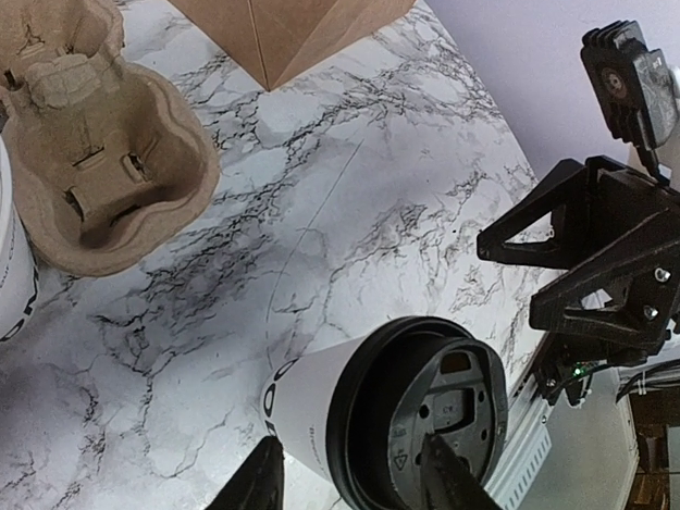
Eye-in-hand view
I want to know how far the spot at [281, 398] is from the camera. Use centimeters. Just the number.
17.1
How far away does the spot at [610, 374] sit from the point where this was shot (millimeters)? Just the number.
532
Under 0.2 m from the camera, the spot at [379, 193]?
no
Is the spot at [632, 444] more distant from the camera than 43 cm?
yes
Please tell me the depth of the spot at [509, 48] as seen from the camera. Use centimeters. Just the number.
51.5
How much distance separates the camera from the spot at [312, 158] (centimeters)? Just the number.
28.5
